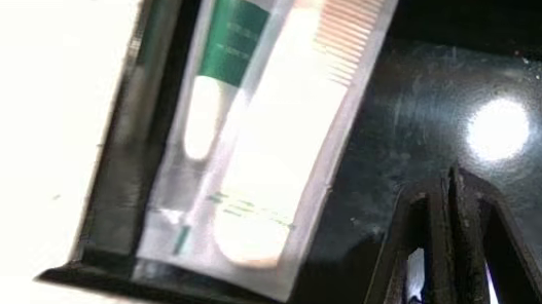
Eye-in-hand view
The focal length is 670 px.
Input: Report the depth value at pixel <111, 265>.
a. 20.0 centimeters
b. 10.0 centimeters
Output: a
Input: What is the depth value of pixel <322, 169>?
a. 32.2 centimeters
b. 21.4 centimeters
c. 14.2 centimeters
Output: b
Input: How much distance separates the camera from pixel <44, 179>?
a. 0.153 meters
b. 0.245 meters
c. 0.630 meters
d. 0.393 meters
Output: b
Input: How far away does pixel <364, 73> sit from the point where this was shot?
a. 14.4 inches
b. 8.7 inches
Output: b
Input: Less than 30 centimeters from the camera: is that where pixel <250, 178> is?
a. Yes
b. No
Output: a
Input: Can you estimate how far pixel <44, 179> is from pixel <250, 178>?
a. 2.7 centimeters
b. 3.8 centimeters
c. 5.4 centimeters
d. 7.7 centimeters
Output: d
